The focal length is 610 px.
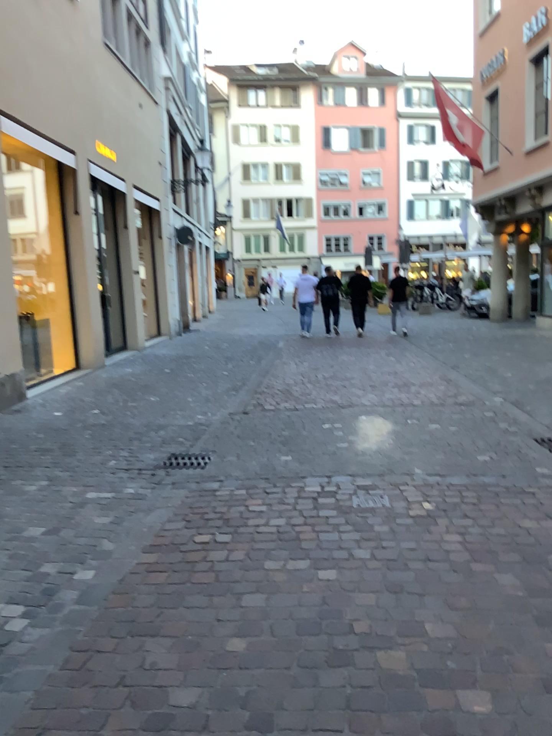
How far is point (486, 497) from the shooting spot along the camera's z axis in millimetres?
3672

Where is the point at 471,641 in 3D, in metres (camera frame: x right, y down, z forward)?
(0.71, 1.02, 2.20)

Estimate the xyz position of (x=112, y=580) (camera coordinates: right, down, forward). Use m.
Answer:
(-0.76, 1.04, 2.86)

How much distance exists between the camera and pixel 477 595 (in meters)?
2.52

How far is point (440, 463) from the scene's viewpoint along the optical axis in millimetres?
4410

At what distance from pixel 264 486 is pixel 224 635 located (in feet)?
6.03

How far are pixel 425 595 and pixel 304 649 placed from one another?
63cm

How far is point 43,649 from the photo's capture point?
7.58ft

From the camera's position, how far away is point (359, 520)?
3.39 metres

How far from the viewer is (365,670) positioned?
2.06m

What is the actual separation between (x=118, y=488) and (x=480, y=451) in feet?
8.84

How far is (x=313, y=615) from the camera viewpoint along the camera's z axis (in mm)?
2430

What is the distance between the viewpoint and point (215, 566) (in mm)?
2924

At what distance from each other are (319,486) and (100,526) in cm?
141

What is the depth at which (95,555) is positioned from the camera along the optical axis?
10.3 ft

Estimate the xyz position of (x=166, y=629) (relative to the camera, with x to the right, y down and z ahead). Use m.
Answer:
(-0.43, 1.06, 2.40)
